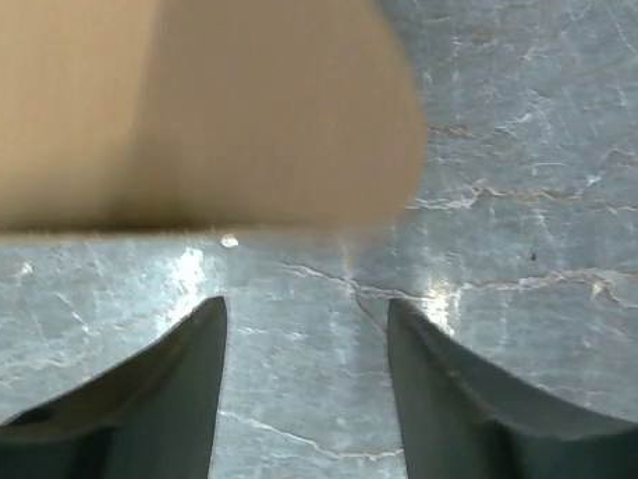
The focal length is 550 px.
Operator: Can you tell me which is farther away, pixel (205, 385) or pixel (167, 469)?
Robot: Between pixel (205, 385) and pixel (167, 469), the object deeper in the scene is pixel (205, 385).
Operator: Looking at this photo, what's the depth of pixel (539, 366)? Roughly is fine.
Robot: The photo places pixel (539, 366) at a depth of 23 cm.
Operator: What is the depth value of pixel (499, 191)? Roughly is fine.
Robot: Looking through the camera, pixel (499, 191) is about 23 cm away.
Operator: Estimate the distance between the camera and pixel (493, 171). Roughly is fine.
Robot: The distance between the lens and pixel (493, 171) is 23 cm.
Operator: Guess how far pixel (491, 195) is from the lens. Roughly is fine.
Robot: In this image, the depth of pixel (491, 195) is roughly 23 cm.
